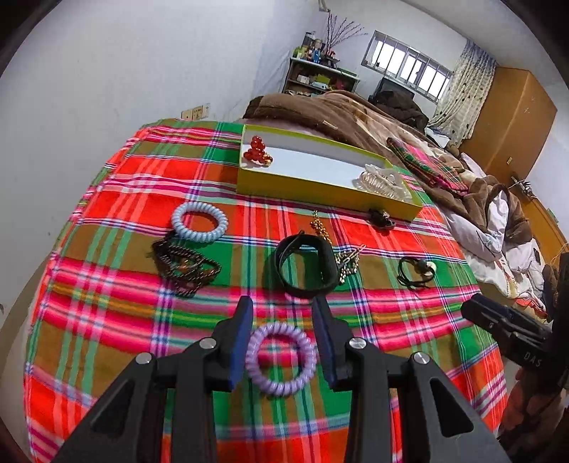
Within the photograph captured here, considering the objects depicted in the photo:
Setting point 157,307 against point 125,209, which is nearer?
point 157,307

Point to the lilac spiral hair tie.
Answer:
[281, 358]

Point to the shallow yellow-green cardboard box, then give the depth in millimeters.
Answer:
[320, 189], 243 millimeters

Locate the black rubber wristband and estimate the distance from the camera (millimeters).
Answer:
(307, 266), 199 millimeters

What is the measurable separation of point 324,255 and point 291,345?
3.18 inches

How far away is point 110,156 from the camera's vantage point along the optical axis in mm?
614

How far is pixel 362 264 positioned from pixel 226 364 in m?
0.18

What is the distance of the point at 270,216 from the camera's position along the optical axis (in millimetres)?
228

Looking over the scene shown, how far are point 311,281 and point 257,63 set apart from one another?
1.74 m

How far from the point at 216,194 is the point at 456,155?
8.737ft

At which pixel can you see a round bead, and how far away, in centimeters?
(431, 268), 22.7 centimeters

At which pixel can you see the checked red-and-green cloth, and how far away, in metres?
(106,199), 0.183 metres

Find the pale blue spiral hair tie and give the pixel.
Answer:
(199, 220)

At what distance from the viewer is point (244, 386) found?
12.0cm

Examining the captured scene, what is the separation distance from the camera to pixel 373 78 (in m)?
1.80

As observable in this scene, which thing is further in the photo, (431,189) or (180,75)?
(180,75)

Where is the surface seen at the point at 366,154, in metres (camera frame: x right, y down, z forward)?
(0.162, -0.170, 0.366)

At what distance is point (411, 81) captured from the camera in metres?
1.66

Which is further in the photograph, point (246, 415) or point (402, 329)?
point (402, 329)

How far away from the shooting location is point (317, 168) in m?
0.33

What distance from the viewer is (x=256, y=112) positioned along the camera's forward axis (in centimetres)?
47.4

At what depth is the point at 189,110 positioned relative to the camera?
36.75 inches

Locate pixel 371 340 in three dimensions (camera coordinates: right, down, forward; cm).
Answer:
(7.6, 8.0, 16.1)
